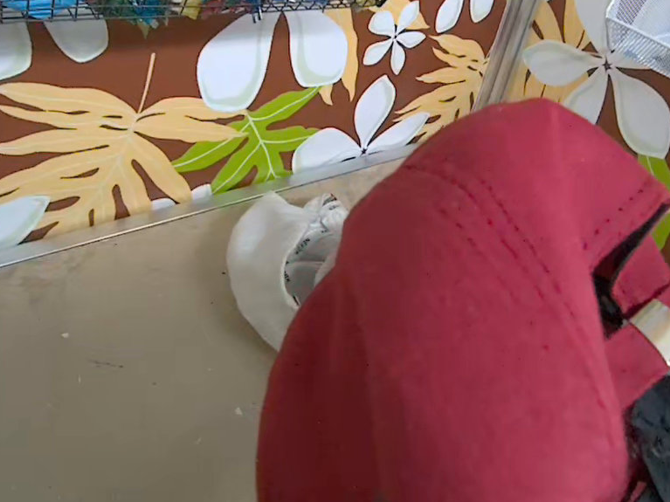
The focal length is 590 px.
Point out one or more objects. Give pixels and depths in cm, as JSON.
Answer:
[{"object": "buckle", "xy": [661, 330], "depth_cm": 18.0}]

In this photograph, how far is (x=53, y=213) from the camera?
2.130ft

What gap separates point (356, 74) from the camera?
0.74m

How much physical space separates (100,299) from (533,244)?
1.811ft

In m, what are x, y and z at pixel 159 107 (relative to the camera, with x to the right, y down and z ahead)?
(-0.175, -0.141, 0.628)

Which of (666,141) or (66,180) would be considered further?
(666,141)

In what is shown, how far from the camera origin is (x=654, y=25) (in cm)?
64.3

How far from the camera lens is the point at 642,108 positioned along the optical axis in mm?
693

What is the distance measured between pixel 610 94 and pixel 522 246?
74.3cm

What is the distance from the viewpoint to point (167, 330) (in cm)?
57.3

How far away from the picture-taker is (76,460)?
0.49 meters

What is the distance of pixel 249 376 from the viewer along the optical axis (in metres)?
0.55

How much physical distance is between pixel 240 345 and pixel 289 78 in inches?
11.60

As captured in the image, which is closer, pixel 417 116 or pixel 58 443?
pixel 58 443

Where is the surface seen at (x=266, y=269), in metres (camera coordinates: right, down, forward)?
(-0.055, 0.013, 0.529)

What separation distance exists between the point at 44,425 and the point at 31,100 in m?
0.26

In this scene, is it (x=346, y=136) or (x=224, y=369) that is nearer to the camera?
(x=224, y=369)

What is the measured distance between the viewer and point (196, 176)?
712mm
